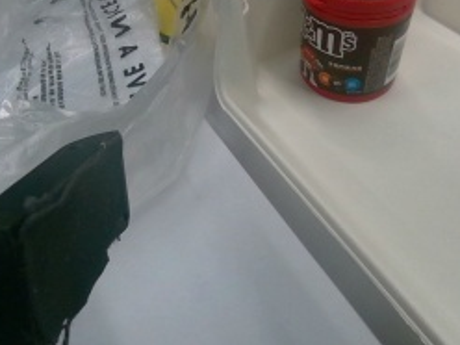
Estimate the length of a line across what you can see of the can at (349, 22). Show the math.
Real span ≈ 5.6 cm
Endpoints: (305, 21), (407, 24)
Span in the image = √((407 - 305)² + (24 - 21)²) = 102 px
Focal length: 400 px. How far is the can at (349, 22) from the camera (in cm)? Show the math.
Depth = focal length × real span / span in the image = 400 × 5.6 / 102 = 22.0 cm
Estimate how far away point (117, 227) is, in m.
0.081
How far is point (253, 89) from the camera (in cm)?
24.4
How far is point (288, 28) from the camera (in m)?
0.272
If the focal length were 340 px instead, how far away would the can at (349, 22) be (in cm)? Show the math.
Depth = focal length × real span / span in the image = 340 × 5.6 / 102 = 18.7 cm
